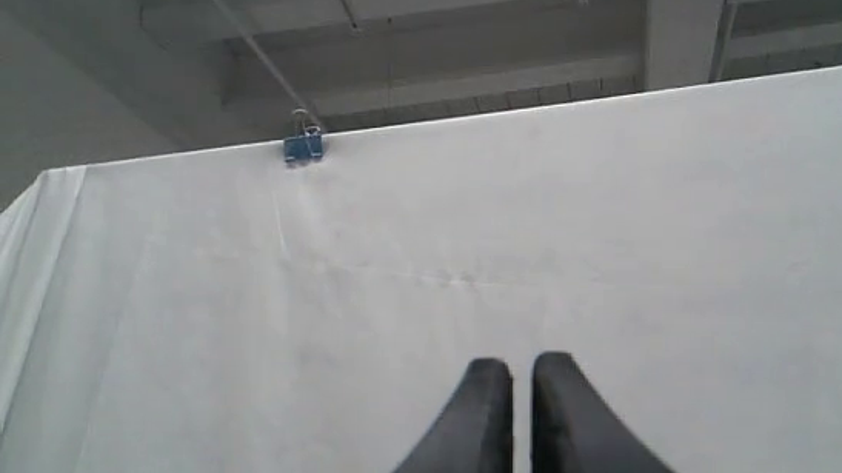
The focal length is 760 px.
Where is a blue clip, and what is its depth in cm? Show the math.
Location: (305, 147)
Edges: (283, 147), (321, 143)
Span in pixels = √((321 − 283)² + (147 − 143)²) = 38 px
True span ≈ 4.9 cm
Depth = focal length × true span ÷ span in pixels = 760 × 4.9 ÷ 38 = 98.0 cm
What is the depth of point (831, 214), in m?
0.86
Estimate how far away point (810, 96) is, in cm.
90.1
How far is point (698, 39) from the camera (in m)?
3.09
